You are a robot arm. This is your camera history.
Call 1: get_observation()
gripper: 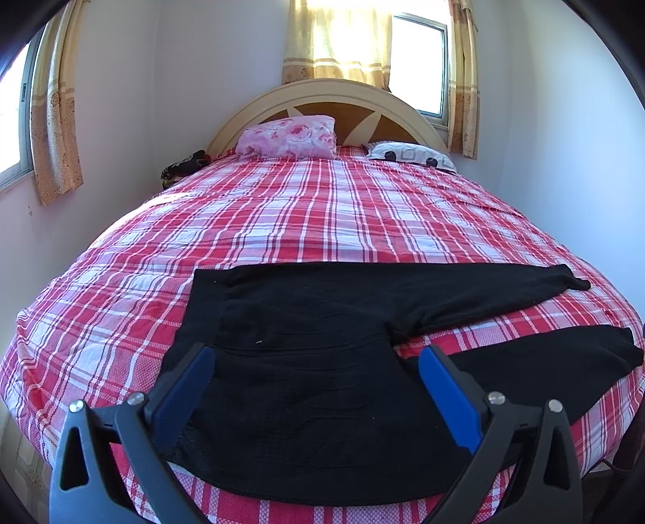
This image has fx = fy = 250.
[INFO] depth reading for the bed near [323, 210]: 55.6 cm.
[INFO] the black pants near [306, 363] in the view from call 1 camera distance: 23.7 cm.
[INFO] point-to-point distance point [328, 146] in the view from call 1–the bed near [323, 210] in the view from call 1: 78.1 cm.
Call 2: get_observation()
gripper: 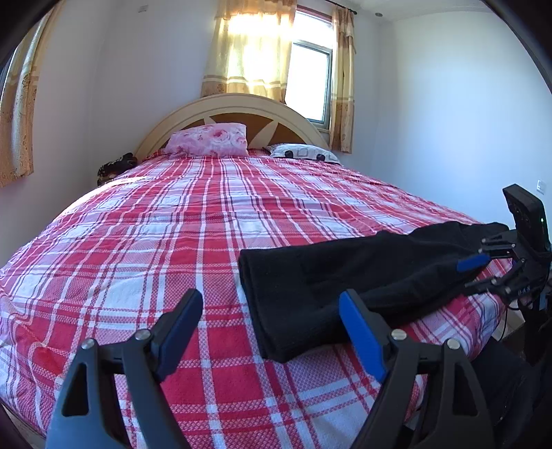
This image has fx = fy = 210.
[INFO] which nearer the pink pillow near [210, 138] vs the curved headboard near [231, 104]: The pink pillow.
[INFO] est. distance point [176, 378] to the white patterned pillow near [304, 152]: 164.7 cm.
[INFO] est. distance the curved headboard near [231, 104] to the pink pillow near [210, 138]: 58.4 cm.
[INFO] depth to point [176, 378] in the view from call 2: 11.7 cm.
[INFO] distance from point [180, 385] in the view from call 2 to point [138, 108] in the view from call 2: 200.2 cm.
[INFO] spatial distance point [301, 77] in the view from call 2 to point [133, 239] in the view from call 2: 212.4 cm.
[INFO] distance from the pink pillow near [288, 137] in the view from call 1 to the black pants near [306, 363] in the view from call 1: 121.2 cm.
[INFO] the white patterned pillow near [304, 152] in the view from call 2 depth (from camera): 154.2 cm.
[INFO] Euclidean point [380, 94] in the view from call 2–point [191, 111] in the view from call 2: 208.8 cm.
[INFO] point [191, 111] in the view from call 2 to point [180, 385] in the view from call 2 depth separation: 133.1 cm.
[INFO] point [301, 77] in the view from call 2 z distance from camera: 162.8 cm.
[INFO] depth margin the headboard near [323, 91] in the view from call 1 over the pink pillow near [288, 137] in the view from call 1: 19.6 cm.
